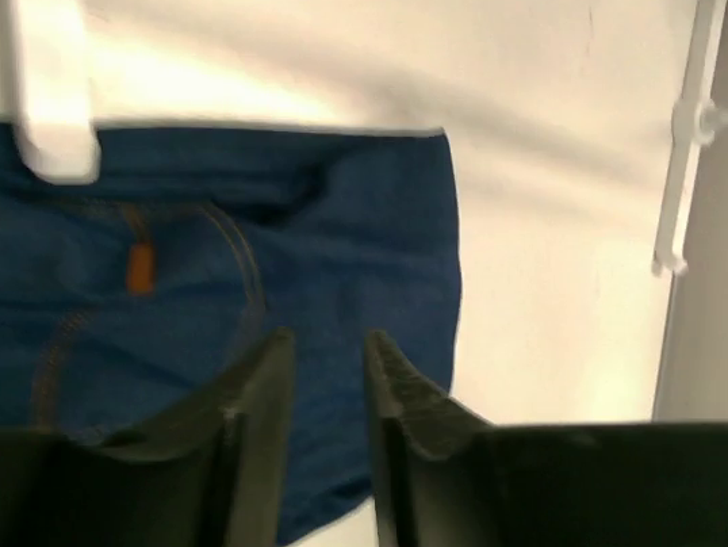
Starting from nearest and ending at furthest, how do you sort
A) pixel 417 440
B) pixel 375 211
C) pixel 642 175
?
pixel 417 440, pixel 375 211, pixel 642 175

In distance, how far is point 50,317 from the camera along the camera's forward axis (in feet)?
0.787

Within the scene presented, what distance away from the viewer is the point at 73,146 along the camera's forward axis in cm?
24.2

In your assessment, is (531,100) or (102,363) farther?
(531,100)

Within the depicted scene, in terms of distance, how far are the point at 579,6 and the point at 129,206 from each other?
460 mm

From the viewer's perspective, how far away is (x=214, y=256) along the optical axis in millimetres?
280

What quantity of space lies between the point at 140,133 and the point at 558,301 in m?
0.418

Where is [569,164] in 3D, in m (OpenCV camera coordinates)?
(0.199, -0.106, 0.521)

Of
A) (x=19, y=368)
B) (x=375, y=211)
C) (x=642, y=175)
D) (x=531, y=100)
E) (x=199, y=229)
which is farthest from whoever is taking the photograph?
(x=642, y=175)

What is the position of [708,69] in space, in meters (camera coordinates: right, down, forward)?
(0.412, -0.244, 0.645)

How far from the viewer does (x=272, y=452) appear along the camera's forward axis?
119mm

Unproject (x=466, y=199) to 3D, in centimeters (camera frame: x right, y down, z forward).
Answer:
(8.3, -6.0, 43.6)

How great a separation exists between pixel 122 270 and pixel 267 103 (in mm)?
134

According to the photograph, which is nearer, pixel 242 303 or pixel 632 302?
pixel 242 303

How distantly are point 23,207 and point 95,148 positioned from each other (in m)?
0.044

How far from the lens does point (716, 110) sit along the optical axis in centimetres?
62.8

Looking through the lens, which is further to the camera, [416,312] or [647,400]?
[647,400]

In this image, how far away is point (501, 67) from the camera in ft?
1.465

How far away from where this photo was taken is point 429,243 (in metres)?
0.366

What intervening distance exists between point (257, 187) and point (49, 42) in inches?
4.72

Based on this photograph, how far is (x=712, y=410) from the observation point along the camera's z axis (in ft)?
2.356

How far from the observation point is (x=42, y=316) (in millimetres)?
238

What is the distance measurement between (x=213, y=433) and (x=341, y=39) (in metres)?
0.326
